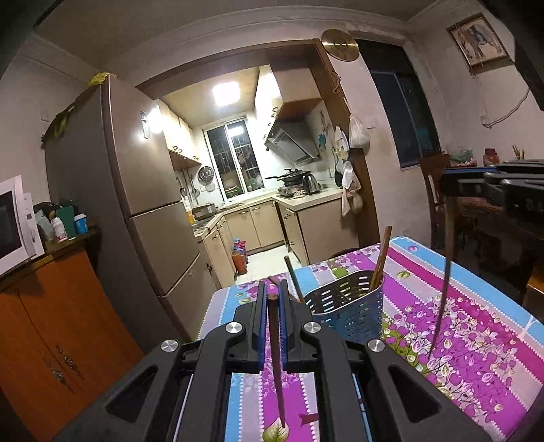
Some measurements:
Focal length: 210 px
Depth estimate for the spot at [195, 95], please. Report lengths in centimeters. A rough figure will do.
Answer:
207 centimeters.
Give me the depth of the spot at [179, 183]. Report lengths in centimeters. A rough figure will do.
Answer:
298 centimeters.
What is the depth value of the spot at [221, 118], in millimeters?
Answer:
3230 millimeters.
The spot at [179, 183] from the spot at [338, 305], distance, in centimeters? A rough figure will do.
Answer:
317 centimeters.
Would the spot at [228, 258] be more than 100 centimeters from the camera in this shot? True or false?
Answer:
True.
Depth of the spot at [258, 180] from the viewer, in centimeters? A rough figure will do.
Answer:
366 centimeters.
